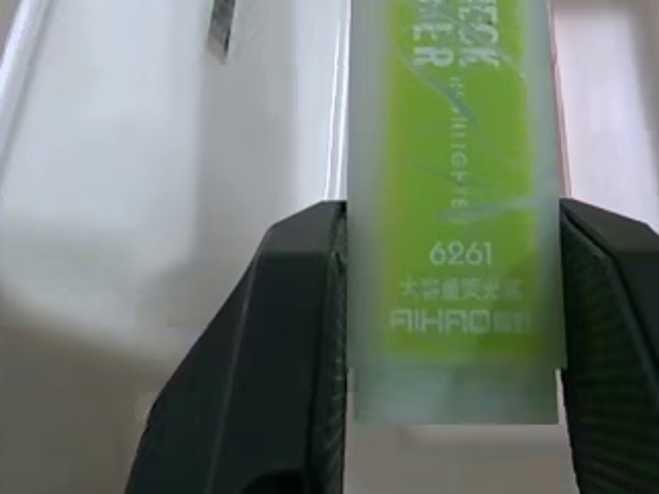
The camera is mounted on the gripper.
Query: The spot at <447, 423> — depth in cm?
Result: Around 8.7 cm.
Query: Give me the depth of the spot at <553, 417>. I need it in cm.
Result: Roughly 8.4 cm.
Query: How far away from the viewer does the spot at <366, 172> sit in cm?
Result: 9.2 cm.
Query: Determine whether the spot at <400, 27> is positioned at a distance of less than 16 cm from the camera.
Result: yes
Query: Looking at this photo, what's the depth of the spot at <453, 194> in cm?
Result: Its depth is about 8.8 cm.
Query: Taking 6 cm as the threshold, is the spot at <400, 262> beyond it from the camera?
Result: yes
Query: Tell me how far into the scene the spot at <609, 50> sits, measured from the camera. I need it in cm.
Result: The depth is 22.2 cm.
